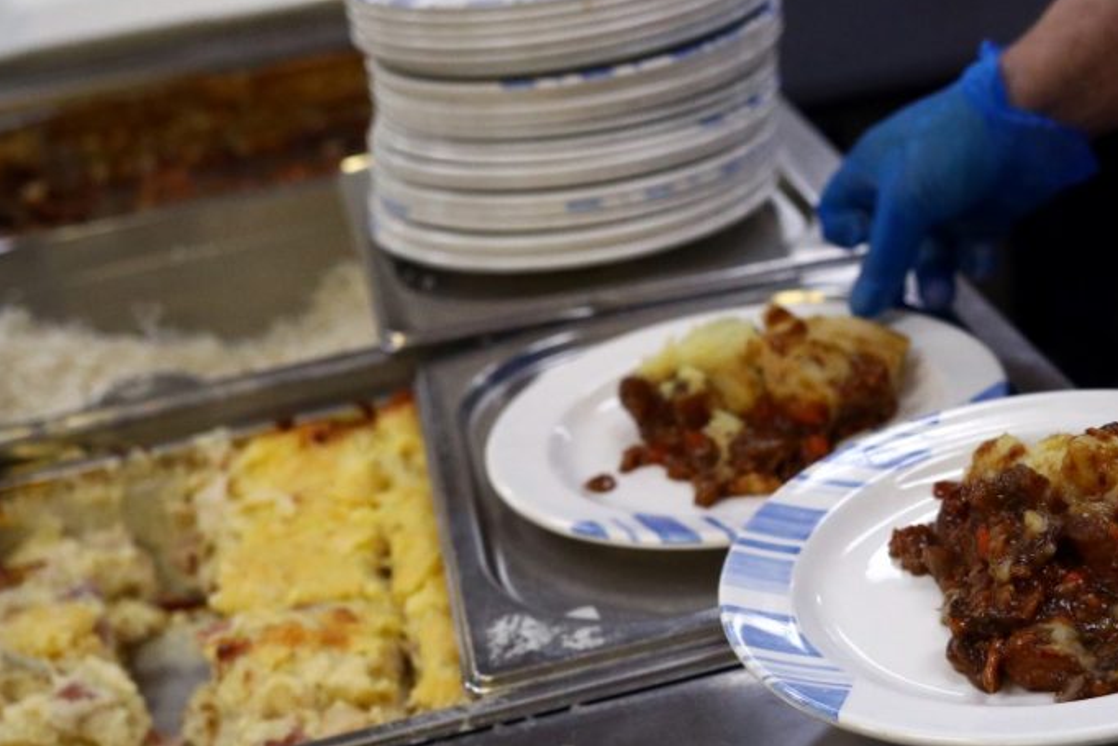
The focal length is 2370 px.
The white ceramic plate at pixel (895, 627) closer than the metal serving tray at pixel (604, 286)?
Yes
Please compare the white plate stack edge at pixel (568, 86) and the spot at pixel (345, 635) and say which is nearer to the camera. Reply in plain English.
Of the white plate stack edge at pixel (568, 86) and the spot at pixel (345, 635), the lower depth value goes to the spot at pixel (345, 635).
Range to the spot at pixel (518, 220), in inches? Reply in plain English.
The camera is separated from the spot at pixel (518, 220) by 56.8 inches.
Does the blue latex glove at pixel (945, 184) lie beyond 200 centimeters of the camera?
No
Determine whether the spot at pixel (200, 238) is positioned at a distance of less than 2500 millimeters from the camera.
Yes
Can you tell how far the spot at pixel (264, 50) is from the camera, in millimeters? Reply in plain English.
Along the camera's viewing axis, the spot at pixel (264, 50) is 1897 millimeters out.
